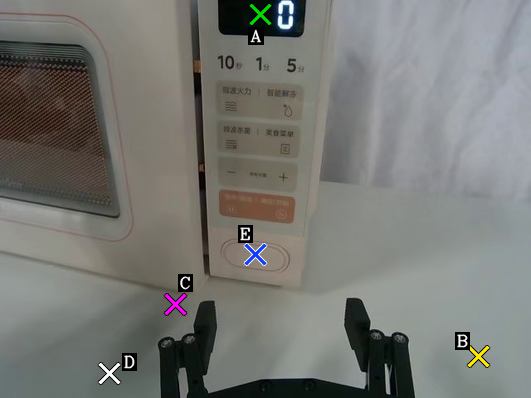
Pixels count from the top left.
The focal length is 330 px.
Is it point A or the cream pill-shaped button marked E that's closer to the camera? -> Point A
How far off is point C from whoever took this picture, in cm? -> 27.7 cm
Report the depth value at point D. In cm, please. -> 22.0 cm
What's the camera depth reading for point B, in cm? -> 24.4 cm
